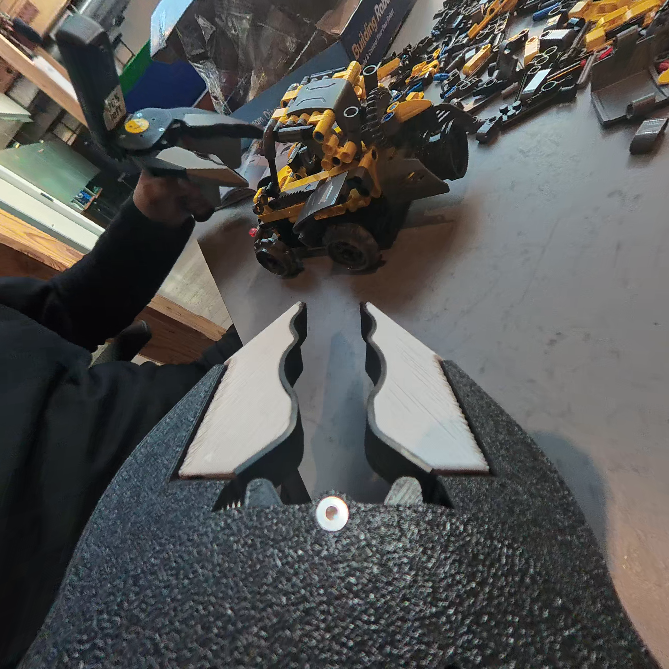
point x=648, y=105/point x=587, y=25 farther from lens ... point x=587, y=25
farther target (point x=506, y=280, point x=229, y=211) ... point x=229, y=211
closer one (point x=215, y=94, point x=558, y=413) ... point x=558, y=413
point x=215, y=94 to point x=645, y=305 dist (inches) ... 24.4
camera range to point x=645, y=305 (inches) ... 4.2
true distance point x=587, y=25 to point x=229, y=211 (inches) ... 16.1
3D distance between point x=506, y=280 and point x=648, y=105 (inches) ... 4.0
